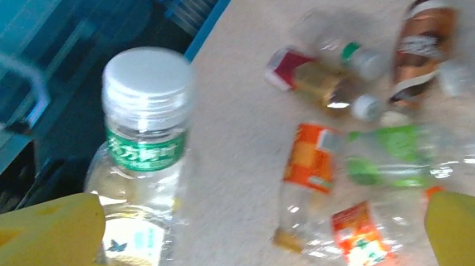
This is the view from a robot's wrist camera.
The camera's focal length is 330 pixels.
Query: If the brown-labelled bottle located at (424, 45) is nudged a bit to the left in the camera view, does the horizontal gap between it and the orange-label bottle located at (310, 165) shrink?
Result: yes
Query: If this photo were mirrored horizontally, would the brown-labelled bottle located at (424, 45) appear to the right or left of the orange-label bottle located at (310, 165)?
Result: left
